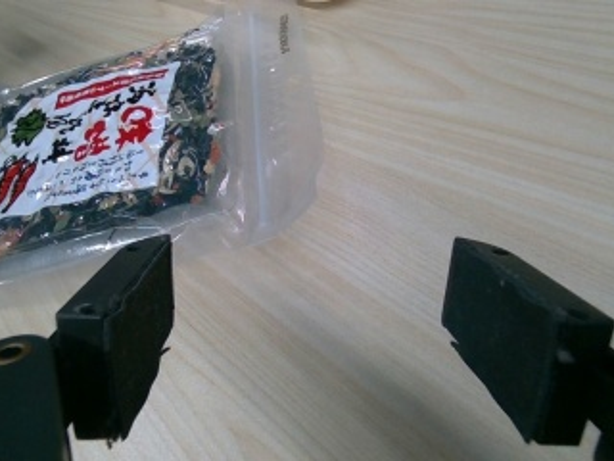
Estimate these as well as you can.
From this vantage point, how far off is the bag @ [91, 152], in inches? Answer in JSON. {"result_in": 8.4}
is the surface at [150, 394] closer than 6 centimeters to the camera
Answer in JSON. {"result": false}
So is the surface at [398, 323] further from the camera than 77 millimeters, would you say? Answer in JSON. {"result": true}
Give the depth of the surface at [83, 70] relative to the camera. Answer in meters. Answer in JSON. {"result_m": 0.268}
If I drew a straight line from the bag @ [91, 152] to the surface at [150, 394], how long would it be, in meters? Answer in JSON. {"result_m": 0.132}
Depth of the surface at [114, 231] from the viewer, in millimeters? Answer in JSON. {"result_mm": 182}
